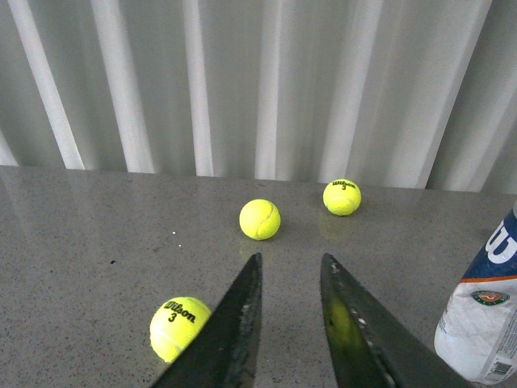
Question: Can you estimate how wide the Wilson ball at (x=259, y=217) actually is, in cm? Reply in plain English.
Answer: I'd say 6.6 centimetres.

